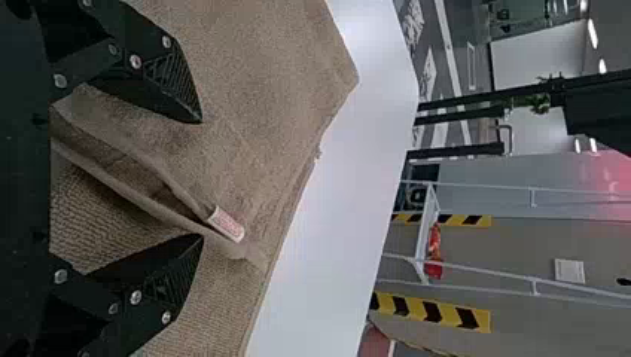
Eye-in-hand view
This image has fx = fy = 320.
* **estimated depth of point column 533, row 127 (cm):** 766
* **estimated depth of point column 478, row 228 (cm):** 206
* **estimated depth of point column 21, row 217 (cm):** 9
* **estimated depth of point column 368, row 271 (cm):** 43
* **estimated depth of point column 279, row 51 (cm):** 29
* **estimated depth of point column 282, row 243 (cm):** 28
